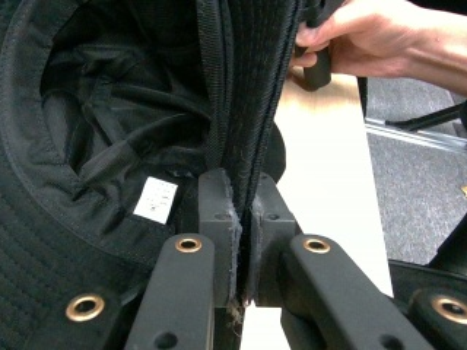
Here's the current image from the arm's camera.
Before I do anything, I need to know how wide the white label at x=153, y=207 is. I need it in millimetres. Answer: about 21 mm
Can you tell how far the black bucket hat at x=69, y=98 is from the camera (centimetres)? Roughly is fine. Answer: about 24 cm
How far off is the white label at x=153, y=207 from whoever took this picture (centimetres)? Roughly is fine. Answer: about 21 cm
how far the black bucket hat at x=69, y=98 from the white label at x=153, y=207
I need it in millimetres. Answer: about 111 mm
